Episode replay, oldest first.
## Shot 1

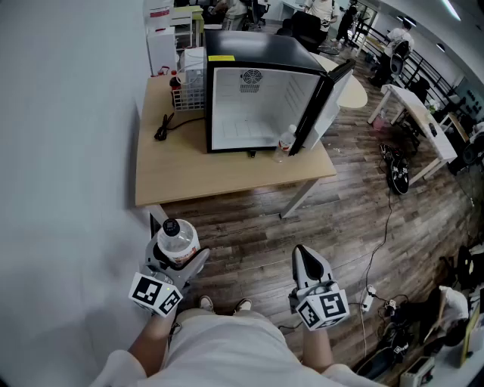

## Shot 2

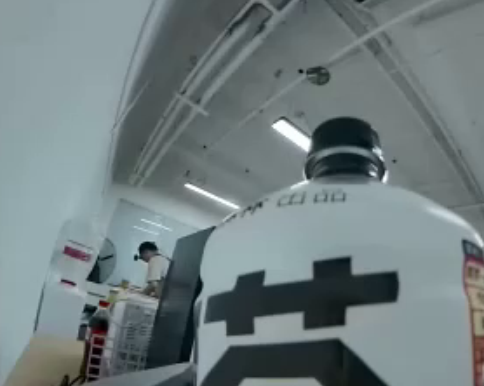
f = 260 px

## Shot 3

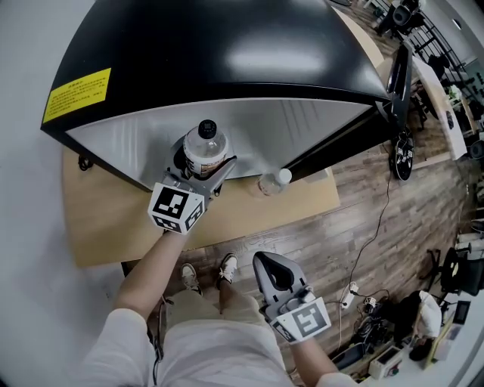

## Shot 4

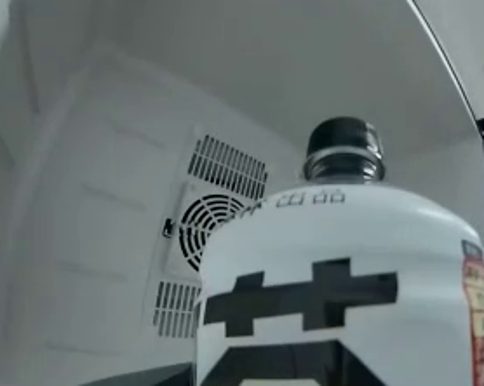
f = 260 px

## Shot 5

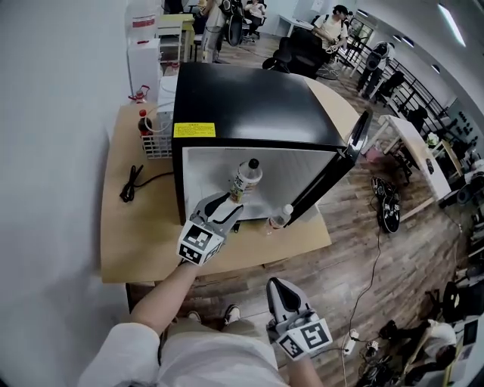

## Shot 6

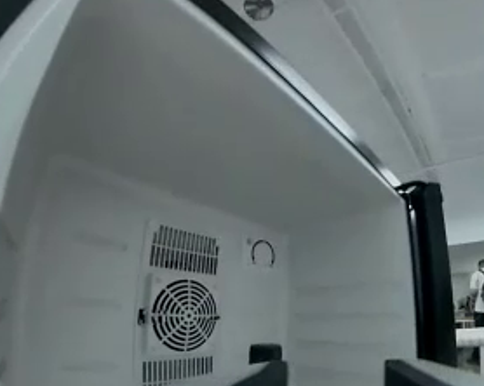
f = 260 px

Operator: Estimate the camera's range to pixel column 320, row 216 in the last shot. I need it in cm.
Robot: about 35.8 cm
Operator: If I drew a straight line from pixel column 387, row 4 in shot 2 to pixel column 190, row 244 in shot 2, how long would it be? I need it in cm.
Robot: about 232.7 cm
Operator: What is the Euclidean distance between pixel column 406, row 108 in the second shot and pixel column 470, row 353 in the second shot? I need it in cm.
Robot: about 342.9 cm
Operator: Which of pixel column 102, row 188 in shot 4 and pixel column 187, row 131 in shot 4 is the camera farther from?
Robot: pixel column 187, row 131 in shot 4
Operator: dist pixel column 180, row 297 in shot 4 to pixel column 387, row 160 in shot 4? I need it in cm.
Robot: about 28.5 cm
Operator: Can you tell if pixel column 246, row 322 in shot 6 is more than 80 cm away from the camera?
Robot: no
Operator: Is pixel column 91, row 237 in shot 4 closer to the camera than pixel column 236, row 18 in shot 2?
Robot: yes
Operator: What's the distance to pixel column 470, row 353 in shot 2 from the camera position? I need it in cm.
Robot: about 5.0 cm
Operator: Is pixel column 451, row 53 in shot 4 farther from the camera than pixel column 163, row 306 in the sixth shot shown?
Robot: yes
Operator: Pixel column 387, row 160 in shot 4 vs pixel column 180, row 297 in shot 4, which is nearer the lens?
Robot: pixel column 180, row 297 in shot 4
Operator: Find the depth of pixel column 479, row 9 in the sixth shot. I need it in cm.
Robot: about 148.4 cm
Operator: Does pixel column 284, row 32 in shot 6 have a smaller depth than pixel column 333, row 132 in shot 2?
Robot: no
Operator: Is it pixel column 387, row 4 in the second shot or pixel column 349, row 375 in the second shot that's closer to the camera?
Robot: pixel column 349, row 375 in the second shot
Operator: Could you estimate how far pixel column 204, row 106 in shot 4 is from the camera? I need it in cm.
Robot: about 28.0 cm
